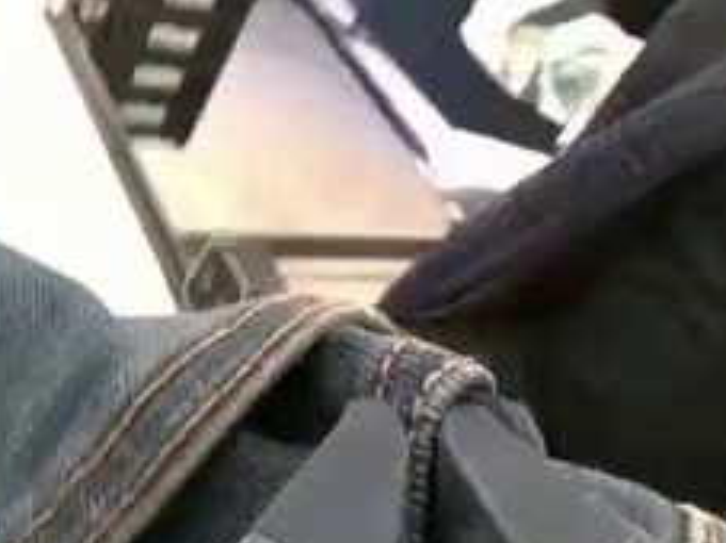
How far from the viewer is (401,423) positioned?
98 millimetres

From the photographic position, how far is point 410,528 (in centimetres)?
8.1

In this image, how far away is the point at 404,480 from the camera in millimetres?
86

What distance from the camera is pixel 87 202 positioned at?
0.607m

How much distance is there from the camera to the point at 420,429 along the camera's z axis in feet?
0.322

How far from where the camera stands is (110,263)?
0.576m

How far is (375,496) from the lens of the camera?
0.080m

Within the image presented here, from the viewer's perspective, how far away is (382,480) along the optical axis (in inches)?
3.31

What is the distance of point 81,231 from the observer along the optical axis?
585mm
